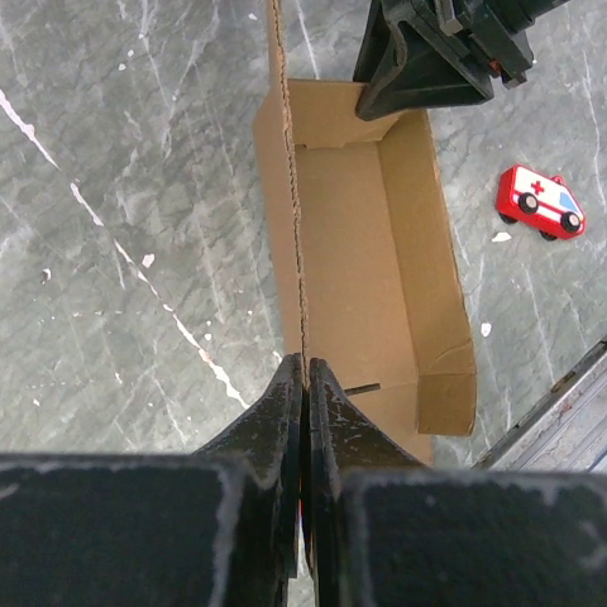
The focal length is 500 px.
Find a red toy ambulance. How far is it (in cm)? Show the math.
Location: (531, 199)
Opposite edges: (536, 227), (550, 178)
Apparent span = √((550 − 536)² + (227 − 178)²) = 51 px
True span ≈ 3.8 cm
Distance from the camera = focal length × true span / apparent span = 500 × 3.8 / 51 = 37.3 cm
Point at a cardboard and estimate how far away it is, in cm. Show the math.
Location: (362, 252)
Opposite edges: (271, 243), (446, 215)
Apparent span = √((446 − 271)² + (243 − 215)²) = 177 px
True span ≈ 11.0 cm
Distance from the camera = focal length × true span / apparent span = 500 × 11.0 / 177 = 31.1 cm
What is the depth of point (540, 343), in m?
0.383
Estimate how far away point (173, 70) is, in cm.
31.5
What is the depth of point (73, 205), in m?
0.297
